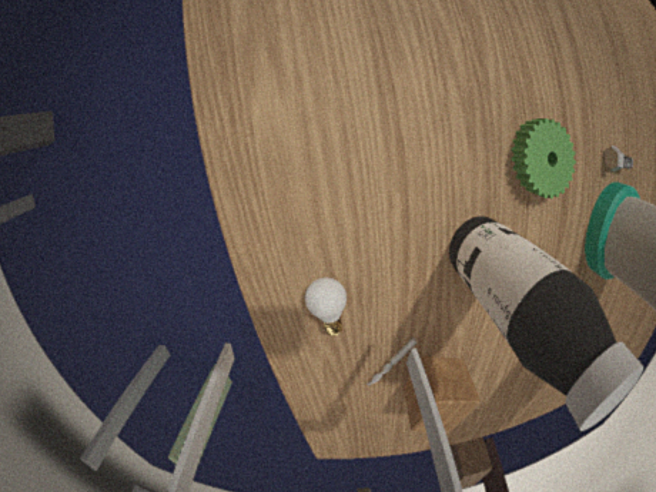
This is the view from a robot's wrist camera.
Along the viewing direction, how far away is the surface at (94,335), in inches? 52.3
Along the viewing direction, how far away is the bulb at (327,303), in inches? 5.8
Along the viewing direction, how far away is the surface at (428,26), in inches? 4.1
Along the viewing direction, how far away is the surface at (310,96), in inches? 5.0
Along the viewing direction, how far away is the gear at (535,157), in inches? 4.5
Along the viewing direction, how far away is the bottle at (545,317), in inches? 2.6
